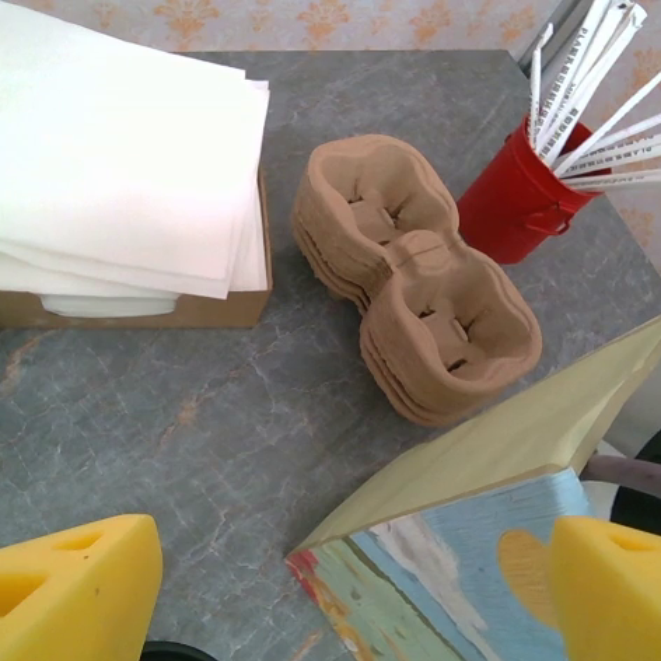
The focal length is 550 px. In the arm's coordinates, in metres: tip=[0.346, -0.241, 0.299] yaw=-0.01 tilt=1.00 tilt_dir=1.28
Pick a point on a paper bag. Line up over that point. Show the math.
Paper bag: at (378, 574)
Spot straight below the gripper: (173, 605)
Error right in the image ≈ 0.072 m
Error up in the image ≈ 0.008 m
Image right, in the arm's axes = (cos(yaw), sin(yaw)) = (cos(-0.01), sin(-0.01)) = (1.000, -0.010)
Image up, in the arm's axes = (-sin(yaw), cos(yaw)) = (0.010, 1.000)
Move = error right * image right + error up * image up = 0.072 * (1.000, -0.010) + 0.008 * (0.010, 1.000) = (0.072, 0.007) m
Target = tip + move = (0.346, -0.241) + (0.072, 0.007) = (0.418, -0.234) m
Distance to move = sqrt(0.072^2 + 0.007^2) = 0.072 m
Lined up before moving (within 0.02 m)? 0.072 >= 0.02, so no
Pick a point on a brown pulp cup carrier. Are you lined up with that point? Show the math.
Brown pulp cup carrier: at (451, 332)
Spot straight below the gripper: (173, 605)
Error right in the image ≈ 0.171 m
Error up in the image ≈ 0.185 m
Image right, in the arm's axes = (cos(yaw), sin(yaw)) = (cos(-0.01), sin(-0.01)) = (1.000, -0.010)
Image up, in the arm's axes = (-sin(yaw), cos(yaw)) = (0.010, 1.000)
Move = error right * image right + error up * image up = 0.171 * (1.000, -0.010) + 0.185 * (0.010, 1.000) = (0.173, 0.183) m
Target = tip + move = (0.346, -0.241) + (0.173, 0.183) = (0.519, -0.058) m
Distance to move = sqrt(0.173^2 + 0.183^2) = 0.252 m
Lined up (within 0.02 m)? 0.252 >= 0.02, so no
